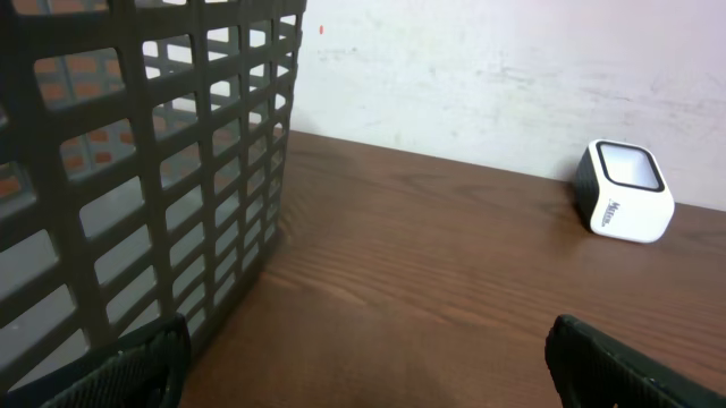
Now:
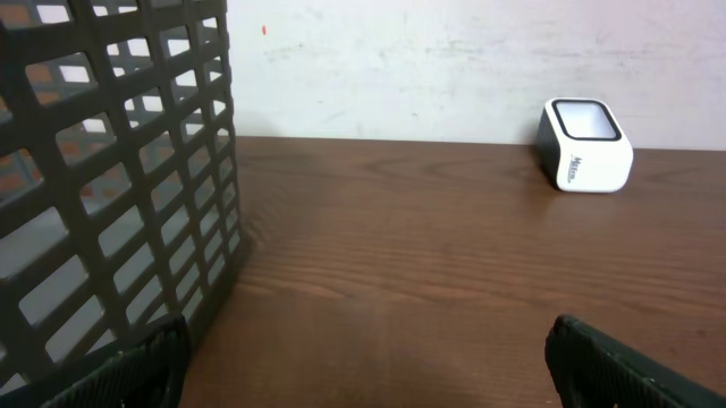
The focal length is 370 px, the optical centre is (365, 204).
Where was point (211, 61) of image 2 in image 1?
[283, 57]
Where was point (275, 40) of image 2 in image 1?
[330, 40]
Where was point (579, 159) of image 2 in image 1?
[616, 204]
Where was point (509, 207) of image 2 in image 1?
[539, 242]
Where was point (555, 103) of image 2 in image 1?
[599, 144]
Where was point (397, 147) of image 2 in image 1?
[432, 164]
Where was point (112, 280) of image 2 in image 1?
[168, 253]
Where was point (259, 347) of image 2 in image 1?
[278, 339]
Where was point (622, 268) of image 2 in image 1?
[649, 322]
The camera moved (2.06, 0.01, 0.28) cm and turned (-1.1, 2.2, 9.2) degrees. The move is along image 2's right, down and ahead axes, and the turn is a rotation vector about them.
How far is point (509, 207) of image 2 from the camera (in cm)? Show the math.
In image 1: (539, 242)
Lens distortion: small
Without the rotation = (539, 242) rotated by (1.1, -2.2, -9.2) degrees = (525, 208)
Shift in x = 525 - 509 = 16 px
Pixels from centre = 525 - 365 = 160 px
Depth = (focal length * move right - pixels from centre * move ahead) / shift = (370 * 2.06 - 160 * 0.28) / 16 = (762.2 - 44.8) / 16 = 717.4 / 16 = 44.8 cm
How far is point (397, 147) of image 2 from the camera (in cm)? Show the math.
In image 1: (432, 164)
Lens distortion: small
Without the rotation = (432, 164) rotated by (1.1, -2.2, -9.2) degrees = (410, 148)
Shift in x = 410 - 397 = 13 px
Pixels from centre = 410 - 365 = 45 px
Depth = (focal length * move right - pixels from centre * move ahead) / shift = (370 * 2.06 - 45 * 0.28) / 13 = (762.2 - 12.6) / 13 = 749.6 / 13 = 57.7 cm
